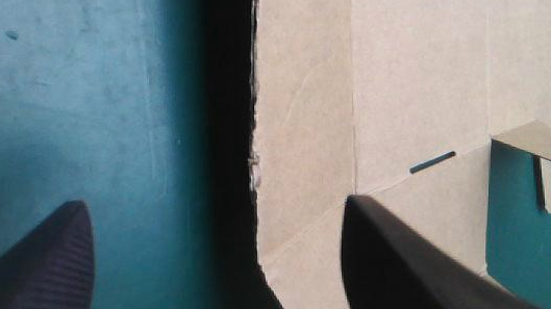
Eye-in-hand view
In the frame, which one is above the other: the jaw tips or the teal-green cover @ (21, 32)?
In the frame, the teal-green cover @ (21, 32) is above the jaw tips.

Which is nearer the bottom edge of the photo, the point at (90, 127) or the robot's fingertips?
The robot's fingertips are closer to the bottom edge than the point at (90, 127).

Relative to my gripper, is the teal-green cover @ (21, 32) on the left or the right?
That's left.

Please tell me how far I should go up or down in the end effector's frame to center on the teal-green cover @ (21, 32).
The gripper should go 3.6 centimeters up.

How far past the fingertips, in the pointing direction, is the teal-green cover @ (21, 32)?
5.4 centimeters ahead.

